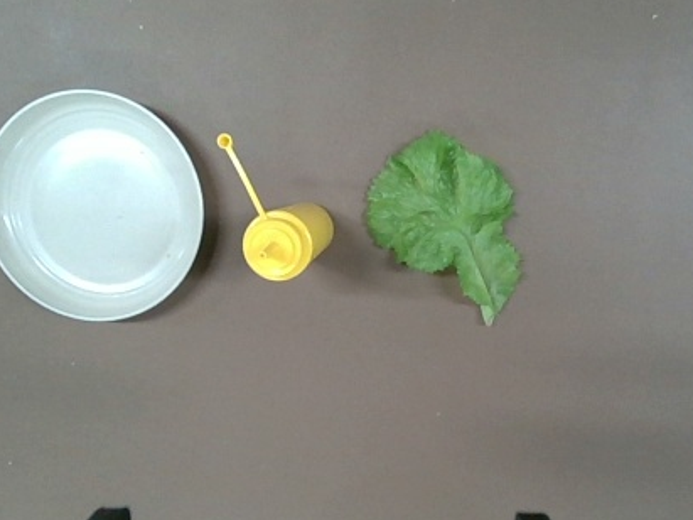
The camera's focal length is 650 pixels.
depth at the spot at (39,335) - 61.7 centimetres
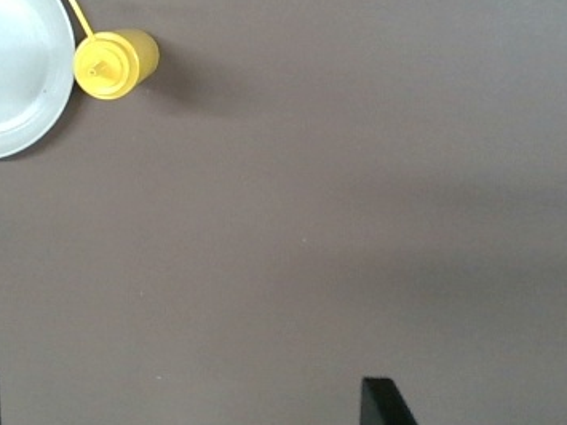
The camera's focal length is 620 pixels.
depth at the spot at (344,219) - 62.0 centimetres
